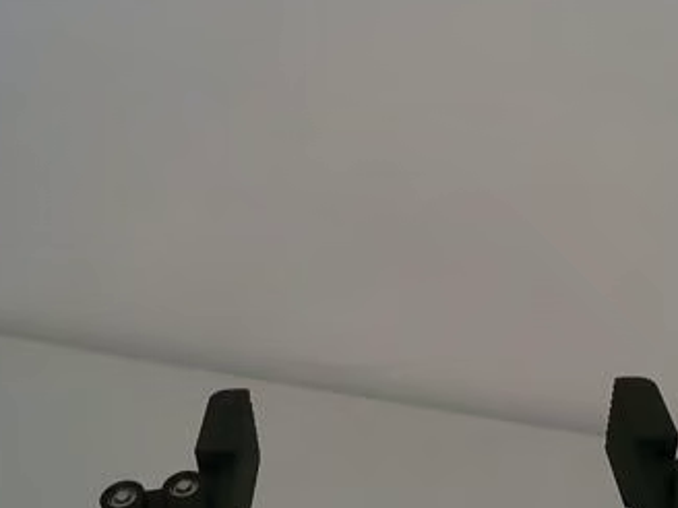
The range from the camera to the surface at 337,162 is 0.369 m.
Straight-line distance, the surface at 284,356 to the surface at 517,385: 0.122 m.
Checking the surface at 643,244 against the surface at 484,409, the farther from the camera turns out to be the surface at 484,409.
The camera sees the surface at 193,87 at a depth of 0.374 m.
